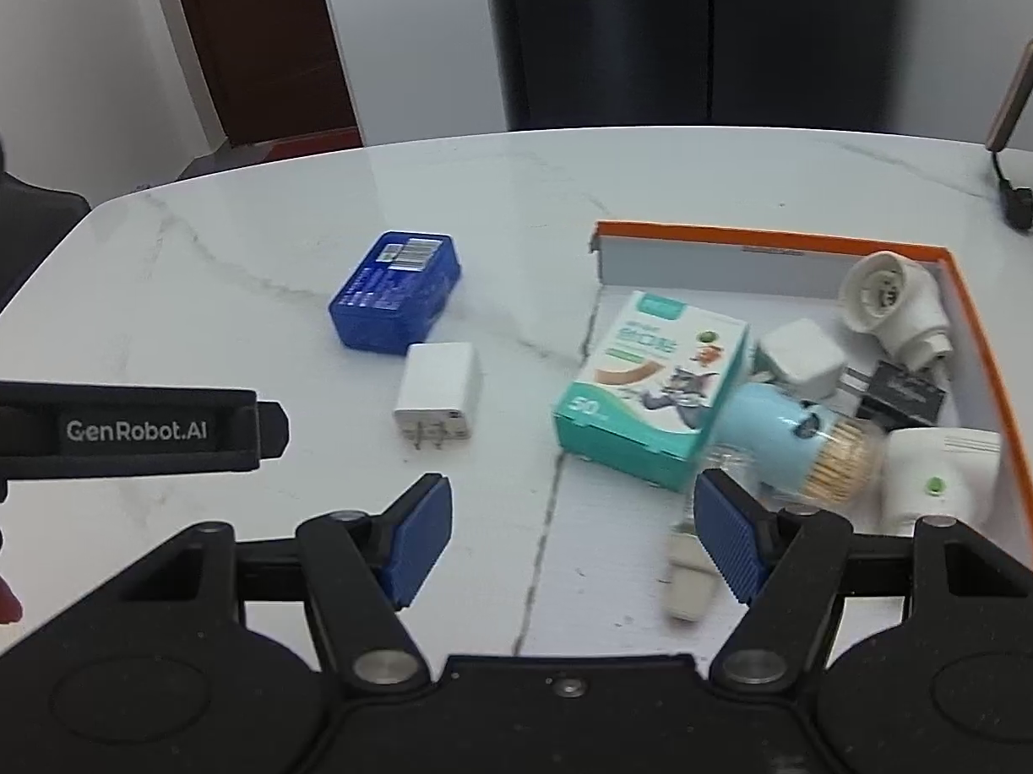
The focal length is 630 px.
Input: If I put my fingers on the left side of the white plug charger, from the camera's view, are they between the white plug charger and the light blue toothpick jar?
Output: no
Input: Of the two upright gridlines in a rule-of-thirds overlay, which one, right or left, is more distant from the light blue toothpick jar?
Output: left
